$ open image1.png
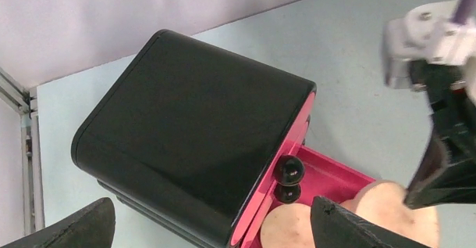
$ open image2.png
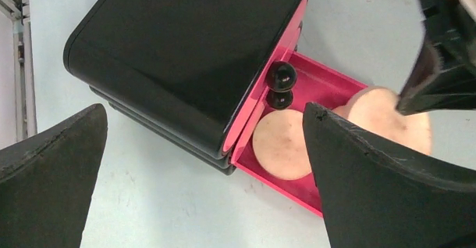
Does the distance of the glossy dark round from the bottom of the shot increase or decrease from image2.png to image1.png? Decrease.
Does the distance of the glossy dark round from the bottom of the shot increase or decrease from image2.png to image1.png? Decrease.
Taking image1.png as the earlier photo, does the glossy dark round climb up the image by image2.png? Yes.
